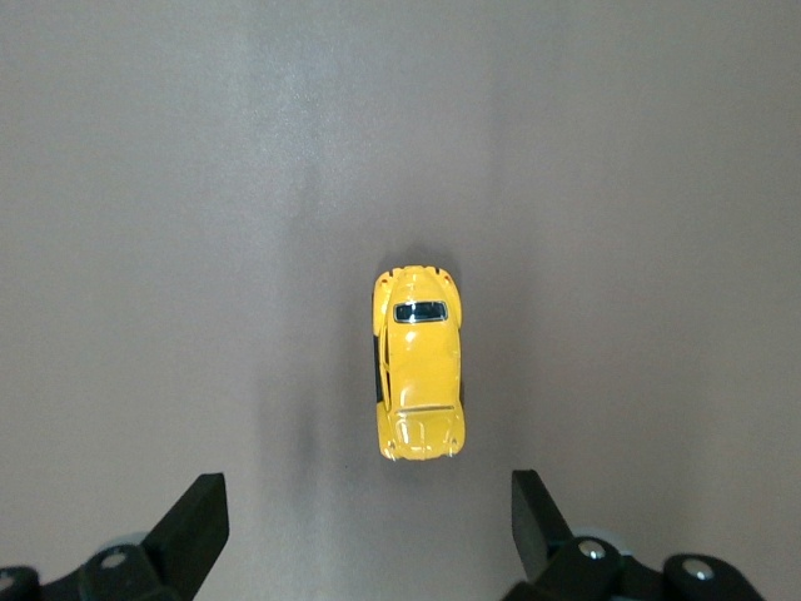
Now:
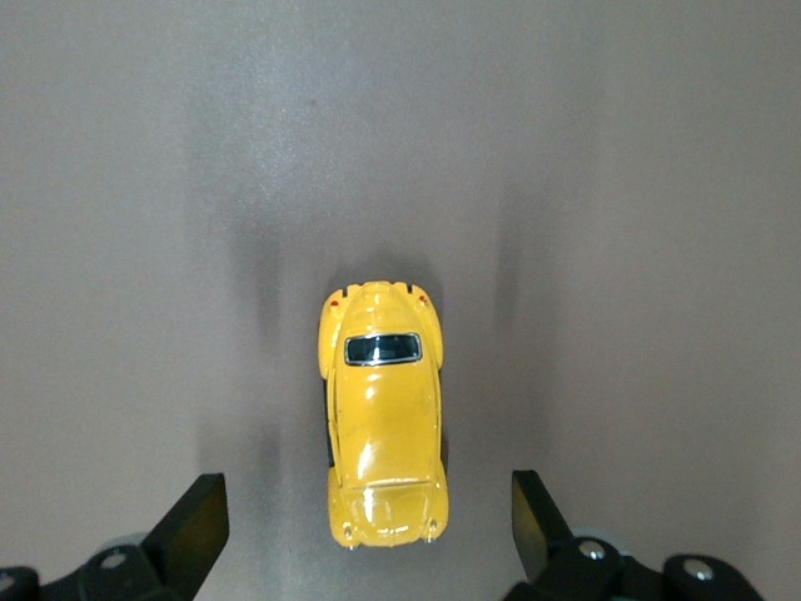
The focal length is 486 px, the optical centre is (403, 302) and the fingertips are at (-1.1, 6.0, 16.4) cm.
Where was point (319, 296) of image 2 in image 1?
[372, 274]
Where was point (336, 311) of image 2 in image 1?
[385, 286]
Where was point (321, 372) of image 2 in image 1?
[374, 331]
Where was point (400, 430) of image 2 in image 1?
[431, 369]
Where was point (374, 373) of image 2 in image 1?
[414, 328]
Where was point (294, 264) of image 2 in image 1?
[352, 252]
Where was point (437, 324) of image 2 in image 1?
[457, 296]
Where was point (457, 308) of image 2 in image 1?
[471, 286]
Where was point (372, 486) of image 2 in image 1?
[411, 410]
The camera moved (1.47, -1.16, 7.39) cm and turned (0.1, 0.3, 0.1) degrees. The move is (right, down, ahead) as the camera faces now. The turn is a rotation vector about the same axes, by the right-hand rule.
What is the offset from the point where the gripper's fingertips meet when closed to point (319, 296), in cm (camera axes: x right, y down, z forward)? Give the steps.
Match in image 1: (372, 274)
Lens distortion: small
With the camera's turn undone = (372, 274) rotated by (-0.1, -0.3, -0.1) degrees = (369, 275)
Disparity in x = 369 - 319 = 50 px
Pixels from centre = 369 - 403 = -34 px
Depth = (focal length × move right - pixels from centre × move ahead) / disparity = (486 × 1.47 - (-34) × 7.39) / 50 = (714.42 - (-251.26)) / 50 = 965.68 / 50 = 19.3 cm
Right of the camera = (x - centre x) × depth / focal length = (319 - 403) × 19.3 / 486 = -3.3 cm
Down from the camera = (y - centre y) × depth / focal length = (296 - 302) × 19.3 / 486 = -0.2 cm
Offset = (right, down, depth) - fingertips = (-3.3, -0.2, 19.3) - (-1.1, 6.0, 16.4) = (-2.2, -6.2, 2.9) cm
Would closing now pinch that exact spot? no
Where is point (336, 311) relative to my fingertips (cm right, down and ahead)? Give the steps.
Match in image 1: (385, 286)
Lens distortion: small
With the camera's turn undone = (385, 286) rotated by (-0.1, -0.3, -0.1) degrees = (382, 287)
Disparity in x = 382 - 336 = 46 px
Pixels from centre = 382 - 403 = -21 px
Depth = (focal length × move right - pixels from centre × move ahead) / disparity = (486 × 1.47 - (-21) × 7.39) / 46 = (714.42 - (-155.19)) / 46 = 869.61 / 46 = 18.9 cm
Right of the camera = (x - centre x) × depth / focal length = (336 - 403) × 18.9 / 486 = -2.6 cm
Down from the camera = (y - centre y) × depth / focal length = (311 - 302) × 18.9 / 486 = 0.3 cm
Offset = (right, down, depth) - fingertips = (-2.6, 0.3, 18.9) - (-1.1, 6.0, 16.4) = (-1.5, -5.7, 2.5) cm
Would closing now pinch that exact spot? no
